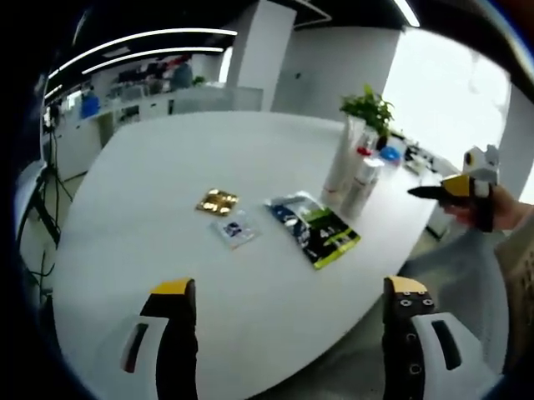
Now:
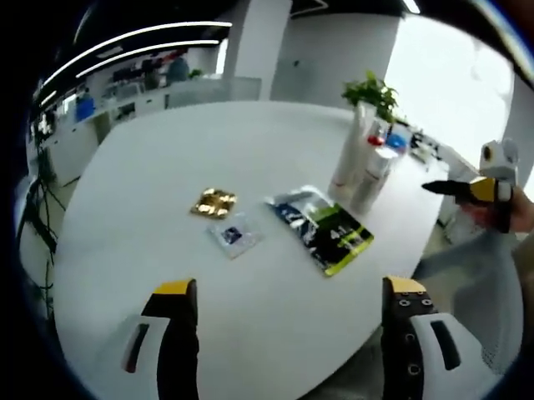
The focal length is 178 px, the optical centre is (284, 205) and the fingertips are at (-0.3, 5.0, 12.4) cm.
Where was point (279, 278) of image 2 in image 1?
[274, 268]
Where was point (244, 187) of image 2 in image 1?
[245, 189]
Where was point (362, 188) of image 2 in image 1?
[351, 194]
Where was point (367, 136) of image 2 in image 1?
[356, 147]
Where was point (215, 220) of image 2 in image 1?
[218, 216]
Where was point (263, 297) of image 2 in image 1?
[258, 284]
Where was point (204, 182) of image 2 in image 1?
[206, 184]
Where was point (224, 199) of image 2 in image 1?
[227, 199]
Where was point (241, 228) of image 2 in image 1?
[241, 225]
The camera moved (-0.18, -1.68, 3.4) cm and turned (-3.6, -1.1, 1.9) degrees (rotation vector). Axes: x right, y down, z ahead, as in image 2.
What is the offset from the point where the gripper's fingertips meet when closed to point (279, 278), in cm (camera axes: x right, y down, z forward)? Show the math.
Same point in image 1: (274, 268)
Lens distortion: too large to triangulate
Depth by eye ≈ 19.6 cm
Right of the camera ≈ -0.5 cm
Down from the camera ≈ 8.7 cm
Offset = (right, down, depth) - fingertips = (-0.5, 8.7, 19.6) - (-0.3, 5.0, 12.4) = (-0.2, 3.7, 7.2) cm
Between the fingers? no
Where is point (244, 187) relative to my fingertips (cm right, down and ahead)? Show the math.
Same point in image 1: (245, 189)
Lens distortion: small
Corrected for the turn = (245, 189) rotated by (3.6, 1.1, -1.9) degrees = (248, 179)
Shift in y = 179 - 187 = -8 px, too small to triangulate
Depth by eye ≈ 31.2 cm
Right of the camera = (x - centre x) * depth / focal length = (244 - 284) * 31.2 / 178 = -7.0 cm
Down from the camera = (y - centre y) * depth / focal length = (187 - 205) * 31.2 / 178 = -3.2 cm
Offset = (right, down, depth) - fingertips = (-7.0, -3.2, 31.2) - (-0.3, 5.0, 12.4) = (-6.7, -8.2, 18.8) cm
Between the fingers? no
